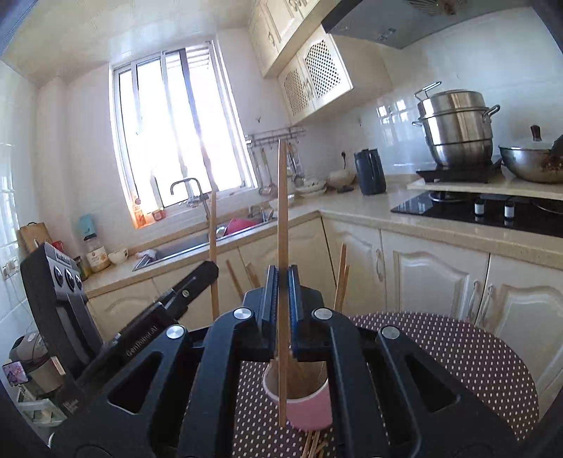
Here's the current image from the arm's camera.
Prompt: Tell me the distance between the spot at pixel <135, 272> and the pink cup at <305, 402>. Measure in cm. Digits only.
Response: 95.8

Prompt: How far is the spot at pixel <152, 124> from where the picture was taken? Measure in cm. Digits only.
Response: 127.4

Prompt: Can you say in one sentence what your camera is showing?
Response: A black gripper holds a thin wooden stick upright above a pink cup on a dotted tablecloth in a kitchen.

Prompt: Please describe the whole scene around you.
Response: You are in a kitchen with cream cabinets, a long counter, a sink under a bright window and a black cooktop with a steel steamer pot near it. In front of you is a table with a dark dotted cloth, where a pink cup holds some wooden sticks. Your black gripper is holding another wooden stick upright, and a black robot arm is visible on the left.

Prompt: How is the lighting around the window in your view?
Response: The window is very bright and washed out, so almost nothing outside can be made out.

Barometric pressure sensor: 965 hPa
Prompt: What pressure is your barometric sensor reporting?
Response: 965 hPa

